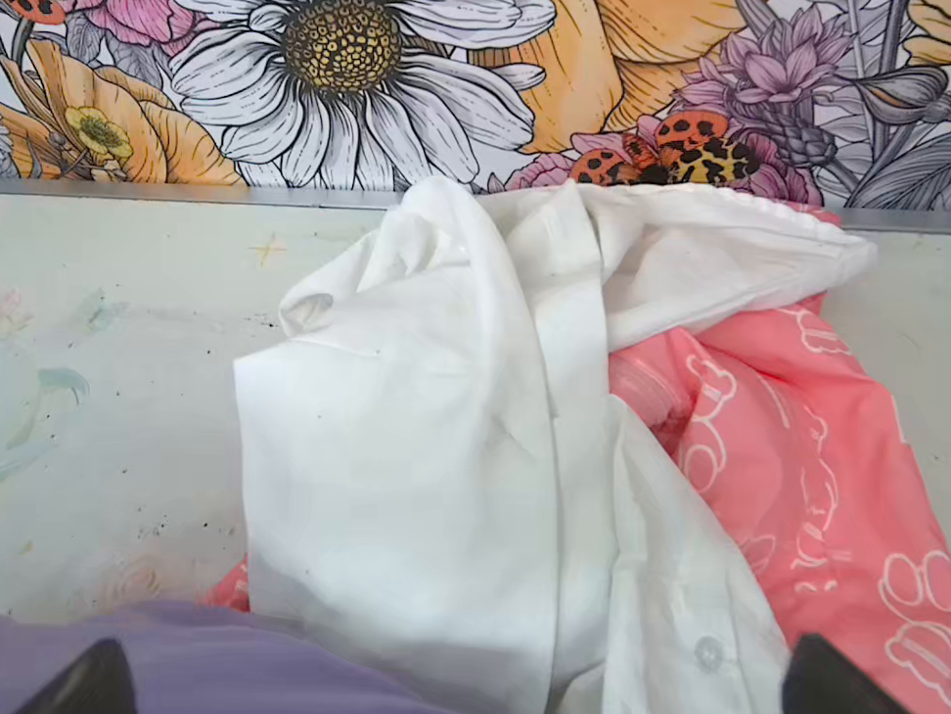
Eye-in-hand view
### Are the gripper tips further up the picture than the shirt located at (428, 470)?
No.

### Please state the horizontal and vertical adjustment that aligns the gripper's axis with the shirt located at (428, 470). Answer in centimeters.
0.9 cm left / 9.6 cm down.

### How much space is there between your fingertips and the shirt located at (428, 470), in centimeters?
Roughly 18.1 cm.

